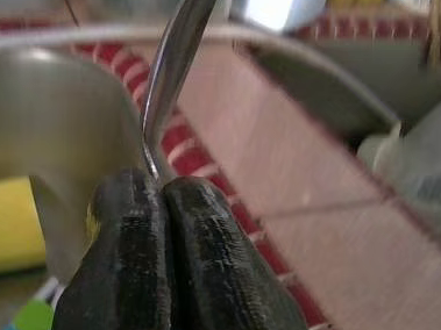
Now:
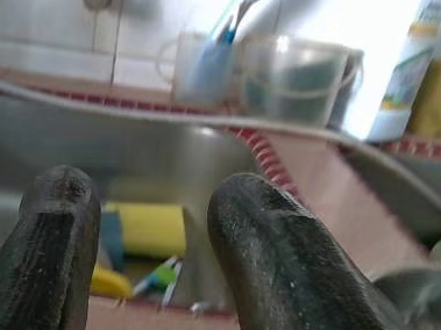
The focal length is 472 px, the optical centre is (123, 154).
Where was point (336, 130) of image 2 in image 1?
[242, 22]
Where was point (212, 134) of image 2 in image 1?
[51, 60]
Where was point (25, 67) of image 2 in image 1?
out of view
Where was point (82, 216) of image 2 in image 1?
on the gripper
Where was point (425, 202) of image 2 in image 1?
[351, 100]
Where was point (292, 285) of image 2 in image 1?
on the gripper
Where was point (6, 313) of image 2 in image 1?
on the gripper
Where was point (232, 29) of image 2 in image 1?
out of view
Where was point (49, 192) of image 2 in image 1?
on the gripper
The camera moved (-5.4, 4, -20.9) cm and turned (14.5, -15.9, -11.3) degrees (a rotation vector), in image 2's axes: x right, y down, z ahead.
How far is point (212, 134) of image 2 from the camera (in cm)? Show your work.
Match in image 1: (51, 60)
Lens distortion: small
With the camera's turn undone = (51, 60) rotated by (-14.5, 15.9, 11.3) degrees = (191, 182)
Parallax in y = 182 − 134 = 48 px
Pixels from centre = 182 − 154 = 28 px
Depth = (focal length × move down − pixels from centre × move ahead) ÷ parallax = (472 × 4 − 28 × (-20.9)) ÷ 48 = (1888 − (-585.2)) ÷ 48 = 2473.2 ÷ 48 = 51.5 cm
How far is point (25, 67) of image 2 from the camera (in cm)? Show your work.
Match in image 1: out of view, so can't triangulate
Depth ≈ 60.5 cm
